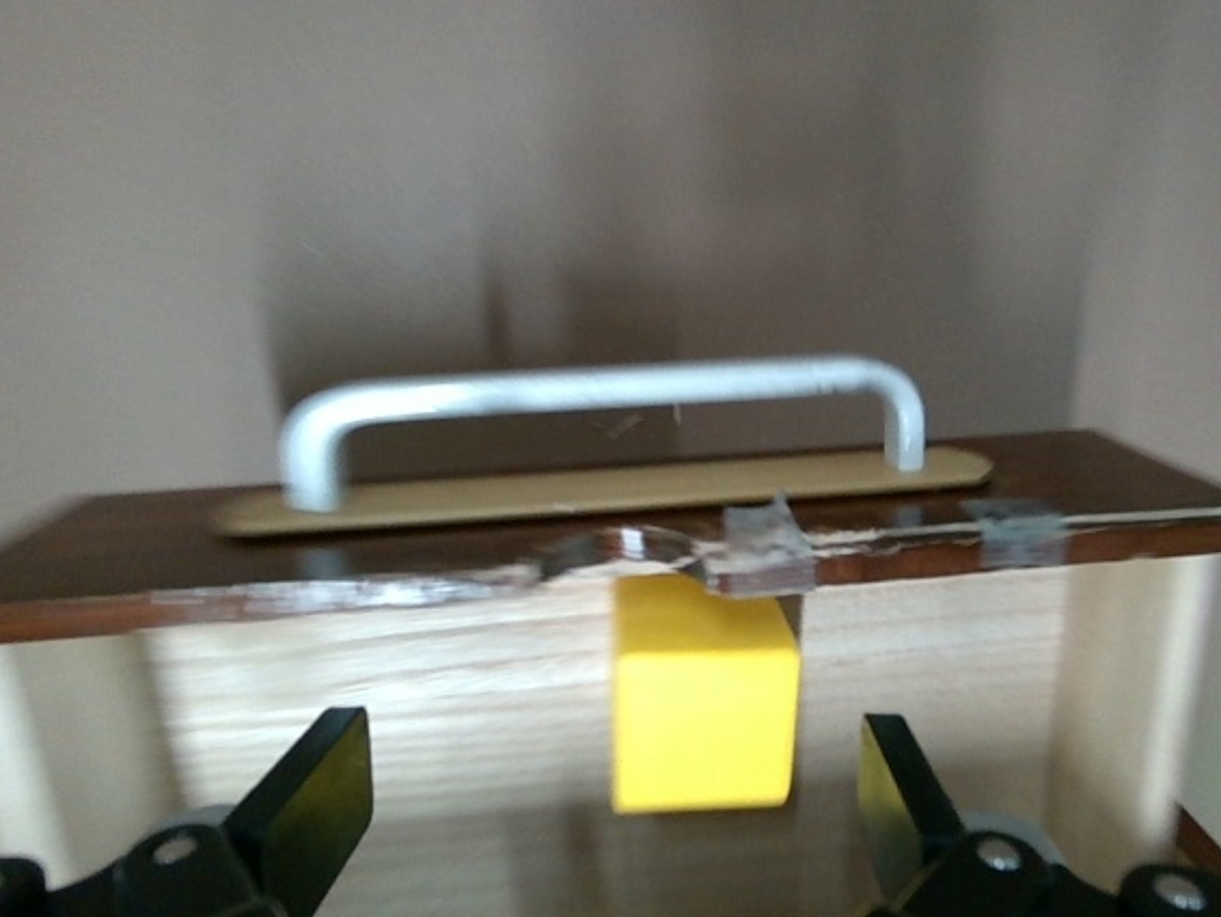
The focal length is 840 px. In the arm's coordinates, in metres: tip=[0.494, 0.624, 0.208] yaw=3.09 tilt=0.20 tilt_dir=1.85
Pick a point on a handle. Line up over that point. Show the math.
Handle: pixel (598, 389)
Going straight down, the gripper lands at: (621, 606)
Error right in the image: about -0.003 m
Error up in the image: about 0.059 m
Image right, in the arm's axes = (cos(yaw), sin(yaw)) = (cos(3.09), sin(3.09)) = (-0.999, 0.052)
Image up, in the arm's axes = (-sin(yaw), cos(yaw)) = (-0.052, -0.999)
Move = error right * image right + error up * image up = -0.003 * (-0.999, 0.052) + 0.059 * (-0.052, -0.999) = (0.000, -0.059) m
New position = tip + move = (0.494, 0.624) + (0.000, -0.059) = (0.494, 0.565) m
Distance to move = sqrt(0.000^2 + (-0.059)^2) = 0.059 m
Already lined up (within 0.02 m)? 0.059 >= 0.02, so no
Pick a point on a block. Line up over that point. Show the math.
Block: pixel (704, 697)
Going straight down, the gripper lands at: (621, 606)
Error right in the image: about 0.020 m
Error up in the image: about -0.019 m
Image right, in the arm's axes = (cos(yaw), sin(yaw)) = (cos(3.09), sin(3.09)) = (-0.999, 0.052)
Image up, in the arm's axes = (-sin(yaw), cos(yaw)) = (-0.052, -0.999)
Move = error right * image right + error up * image up = 0.020 * (-0.999, 0.052) + (-0.019) * (-0.052, -0.999) = (-0.019, 0.020) m
New position = tip + move = (0.494, 0.624) + (-0.019, 0.020) = (0.475, 0.644) m
Distance to move = sqrt((-0.019)^2 + 0.020^2) = 0.028 m
Already lined up (within 0.02 m)? 0.028 >= 0.02, so no
